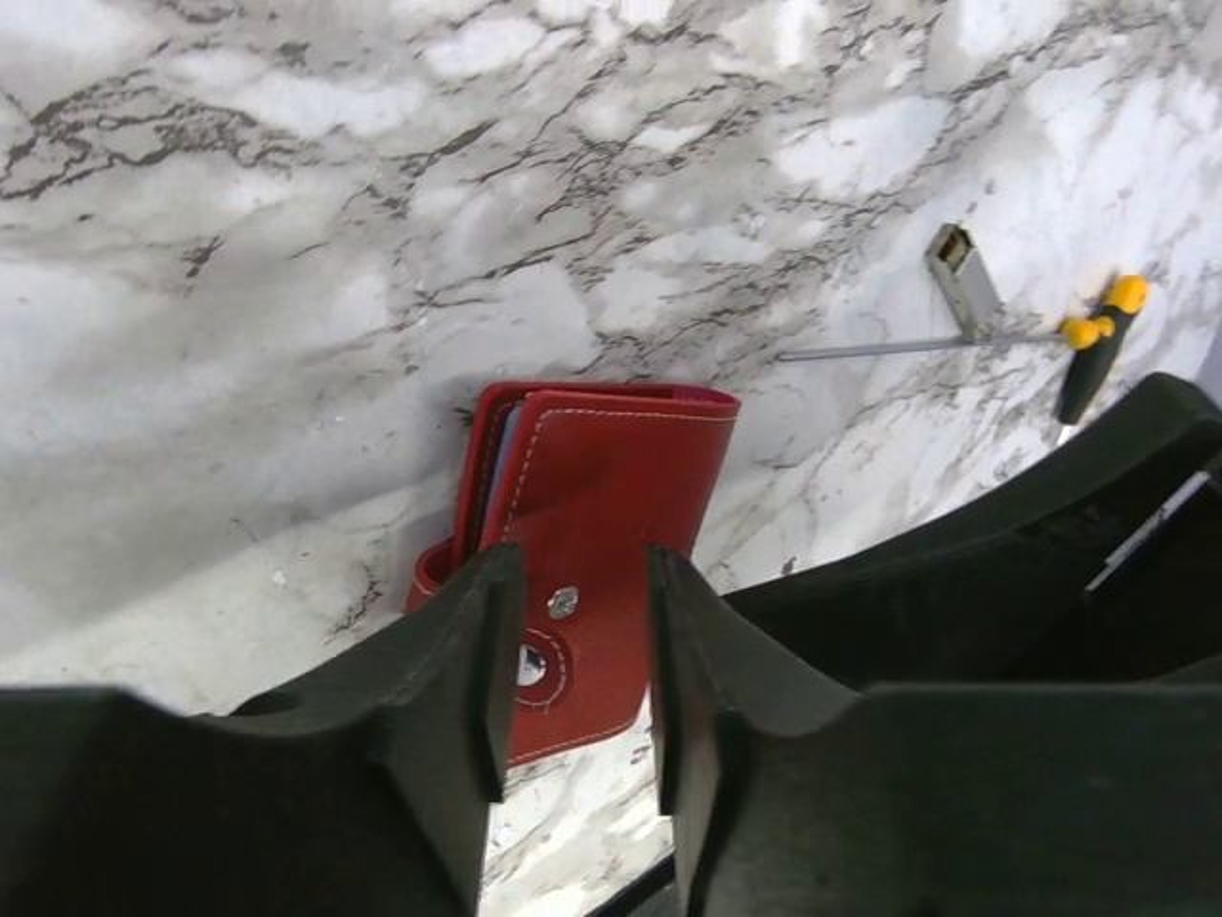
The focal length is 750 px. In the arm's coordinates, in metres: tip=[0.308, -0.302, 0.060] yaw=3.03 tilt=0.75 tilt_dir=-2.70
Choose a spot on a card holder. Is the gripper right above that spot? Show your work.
Card holder: pixel (587, 476)
Where the gripper would land: (530, 521)
Error right in the image ≈ 0.014 m
Error up in the image ≈ 0.007 m
Image right, in the arm's axes = (cos(yaw), sin(yaw)) = (cos(3.03), sin(3.03)) = (-0.994, 0.111)
Image up, in the arm's axes = (-sin(yaw), cos(yaw)) = (-0.111, -0.994)
Move = error right × image right + error up × image up = 0.014 × (-0.994, 0.111) + 0.007 × (-0.111, -0.994) = (-0.015, -0.005) m
Target = tip + move = (0.308, -0.302) + (-0.015, -0.005) = (0.293, -0.307) m
Length of the move = √((-0.015)² + (-0.005)²) = 0.016 m
Lined up (within 0.02 m)? 0.016 < 0.02, so yes
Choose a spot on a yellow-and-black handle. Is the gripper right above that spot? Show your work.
Yellow-and-black handle: pixel (1096, 335)
Where the gripper would land: (530, 521)
Error right in the image ≈ 0.316 m
Error up in the image ≈ -0.025 m, after correcting for the viewing angle (in raw pixels, the point is above the landing spot)
Image right, in the arm's axes = (cos(yaw), sin(yaw)) = (cos(3.03), sin(3.03)) = (-0.994, 0.111)
Image up, in the arm's axes = (-sin(yaw), cos(yaw)) = (-0.111, -0.994)
Move = error right × image right + error up × image up = 0.316 × (-0.994, 0.111) + (-0.025) × (-0.111, -0.994) = (-0.311, 0.060) m
Target = tip + move = (0.308, -0.302) + (-0.311, 0.060) = (-0.003, -0.242) m
Length of the move = √((-0.311)² + 0.060²) = 0.317 m
Lined up (within 0.02 m)? 0.317 ≥ 0.02, so no
